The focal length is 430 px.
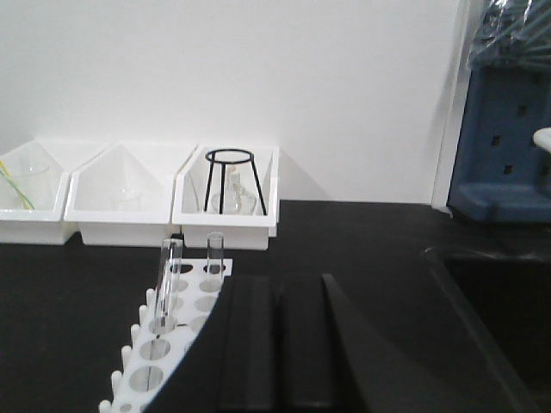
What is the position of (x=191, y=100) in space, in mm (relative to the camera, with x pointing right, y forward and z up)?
(-154, 785, 172)

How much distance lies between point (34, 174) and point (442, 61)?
0.733 metres

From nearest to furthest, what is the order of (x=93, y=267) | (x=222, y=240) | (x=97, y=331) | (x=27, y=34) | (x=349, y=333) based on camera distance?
(x=349, y=333) < (x=222, y=240) < (x=97, y=331) < (x=93, y=267) < (x=27, y=34)

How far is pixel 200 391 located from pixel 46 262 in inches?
24.92

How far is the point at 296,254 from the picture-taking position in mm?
654

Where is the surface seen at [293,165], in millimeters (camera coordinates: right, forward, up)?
(35, 829, 54)

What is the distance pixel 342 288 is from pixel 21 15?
2.305 ft

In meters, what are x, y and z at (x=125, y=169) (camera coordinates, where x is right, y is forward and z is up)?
(-0.285, 0.812, 0.046)

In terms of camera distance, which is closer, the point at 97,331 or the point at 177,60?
the point at 97,331

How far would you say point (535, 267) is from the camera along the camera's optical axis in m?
0.658

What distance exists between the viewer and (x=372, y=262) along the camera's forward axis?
63.6 cm

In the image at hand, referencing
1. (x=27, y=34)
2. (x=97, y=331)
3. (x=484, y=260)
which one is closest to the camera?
(x=97, y=331)

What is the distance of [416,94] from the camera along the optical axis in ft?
2.549

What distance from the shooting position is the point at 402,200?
33.55 inches

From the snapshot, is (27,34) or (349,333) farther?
(27,34)

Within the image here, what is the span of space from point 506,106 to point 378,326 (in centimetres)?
48.8

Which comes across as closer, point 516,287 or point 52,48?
point 516,287

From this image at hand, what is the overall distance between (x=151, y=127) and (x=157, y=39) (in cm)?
15.9

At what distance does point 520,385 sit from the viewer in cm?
42.5

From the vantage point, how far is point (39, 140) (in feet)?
2.656

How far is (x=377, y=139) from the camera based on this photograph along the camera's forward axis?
80.9cm

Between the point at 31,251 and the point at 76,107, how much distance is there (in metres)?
0.289

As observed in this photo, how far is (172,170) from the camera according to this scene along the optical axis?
820 mm
